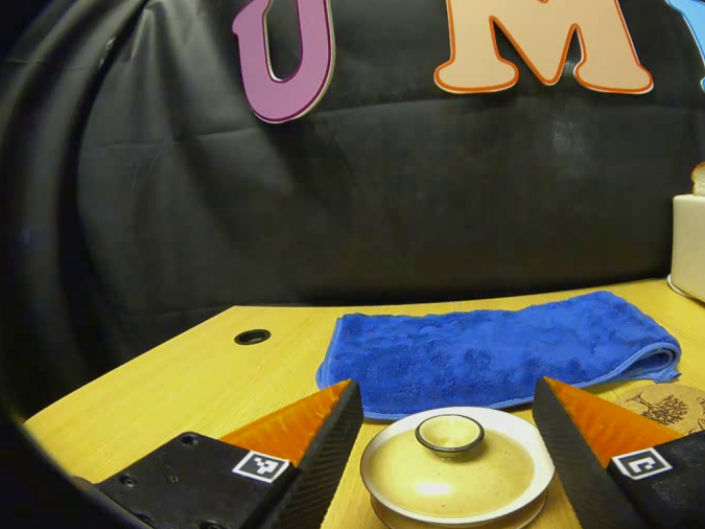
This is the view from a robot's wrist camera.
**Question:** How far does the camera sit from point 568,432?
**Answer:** 3.4 inches, roughly.

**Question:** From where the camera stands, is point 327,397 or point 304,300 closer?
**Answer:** It's point 327,397.

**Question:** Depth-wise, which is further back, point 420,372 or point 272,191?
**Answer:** Point 272,191, I'd say.

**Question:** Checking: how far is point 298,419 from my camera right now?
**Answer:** I'd estimate 4.8 inches.

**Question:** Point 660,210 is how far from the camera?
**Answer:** Point 660,210 sits about 13.8 inches away.

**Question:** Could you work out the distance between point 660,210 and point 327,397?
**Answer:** Somewhere around 21.8 inches.

